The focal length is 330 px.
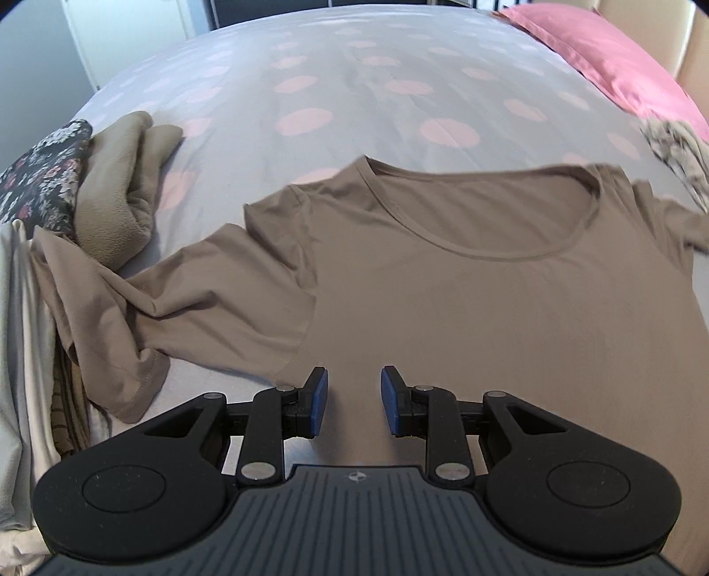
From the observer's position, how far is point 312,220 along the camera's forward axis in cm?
26.9

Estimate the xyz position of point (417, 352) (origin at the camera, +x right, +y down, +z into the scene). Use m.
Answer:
(0.037, 0.035, 0.206)

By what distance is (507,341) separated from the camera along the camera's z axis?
0.21m

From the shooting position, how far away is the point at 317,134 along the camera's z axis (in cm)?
35.3

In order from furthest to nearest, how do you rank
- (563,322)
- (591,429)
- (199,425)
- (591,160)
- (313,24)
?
(313,24) > (591,160) > (563,322) > (591,429) > (199,425)

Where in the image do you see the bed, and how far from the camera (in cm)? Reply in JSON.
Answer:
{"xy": [310, 80], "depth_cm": 45.9}

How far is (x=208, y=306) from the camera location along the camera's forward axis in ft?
0.74

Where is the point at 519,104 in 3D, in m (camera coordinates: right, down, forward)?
(0.253, -0.302, 0.414)

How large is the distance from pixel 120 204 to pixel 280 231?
0.14m

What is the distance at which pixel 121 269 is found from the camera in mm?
250

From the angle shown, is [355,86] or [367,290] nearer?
[367,290]

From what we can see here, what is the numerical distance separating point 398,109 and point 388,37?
447mm

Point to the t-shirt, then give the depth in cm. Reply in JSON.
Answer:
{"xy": [510, 288], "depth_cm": 22.9}

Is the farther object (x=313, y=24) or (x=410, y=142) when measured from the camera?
(x=313, y=24)

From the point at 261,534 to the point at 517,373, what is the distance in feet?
0.64

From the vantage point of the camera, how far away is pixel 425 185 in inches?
11.40

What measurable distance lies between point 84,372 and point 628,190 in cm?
54.5

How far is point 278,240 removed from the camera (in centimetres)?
25.2

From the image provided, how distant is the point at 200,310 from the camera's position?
0.23 meters
